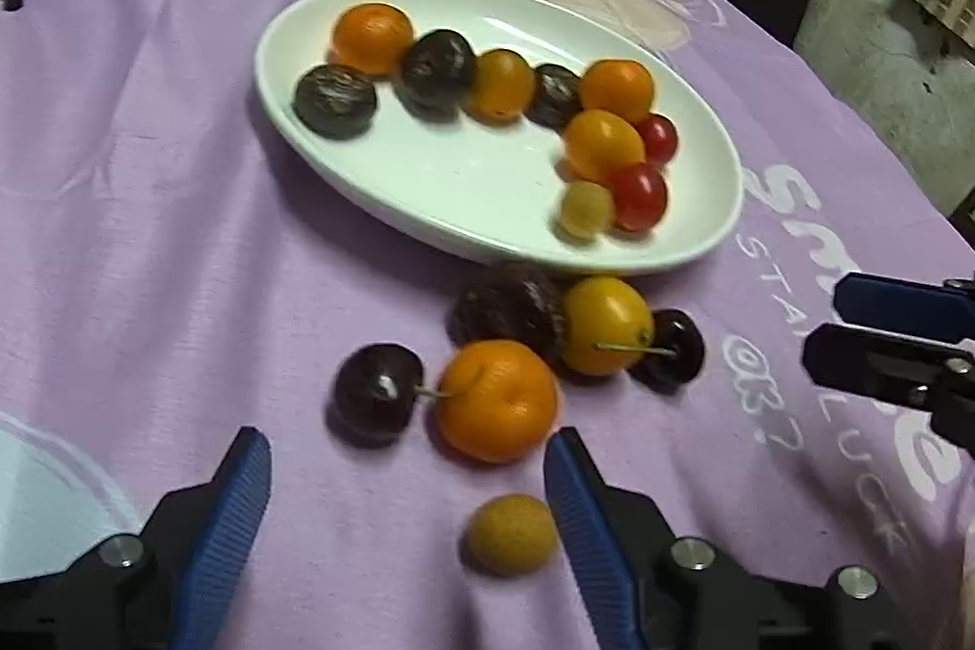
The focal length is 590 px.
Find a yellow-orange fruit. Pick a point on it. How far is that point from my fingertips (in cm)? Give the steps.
Where the fingertips would meet: pixel (403, 439), depth ≈ 13.1 cm
Yellow-orange fruit: pixel (608, 325), depth ≈ 19.3 cm
Forward = object depth - fingertip depth = 19.3 - 13.1 = 6.2 cm
Right of the fingertips ≈ 6.9 cm
Down from the fingertips ≈ -2.1 cm
Distance = √(forward² + right² + down²) = √(6.2² + 6.9² + (-2.1)²) = 9.5 cm
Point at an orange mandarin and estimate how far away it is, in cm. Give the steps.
Position in the image: (495, 401)
Edge pixels: (434, 403), (560, 403)
Apparent size = 560 - 434 = 126 px
Actual size ≈ 3.8 cm
Distance from the camera = focal length × actual size / apparent size = 590 × 3.8 / 126 = 17.8 cm
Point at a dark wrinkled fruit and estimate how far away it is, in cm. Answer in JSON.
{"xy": [509, 306], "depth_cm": 19.1}
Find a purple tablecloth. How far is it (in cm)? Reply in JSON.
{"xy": [18, 213], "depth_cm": 21.4}
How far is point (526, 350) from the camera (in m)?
0.18
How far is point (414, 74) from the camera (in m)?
0.28
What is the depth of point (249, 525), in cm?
10.3
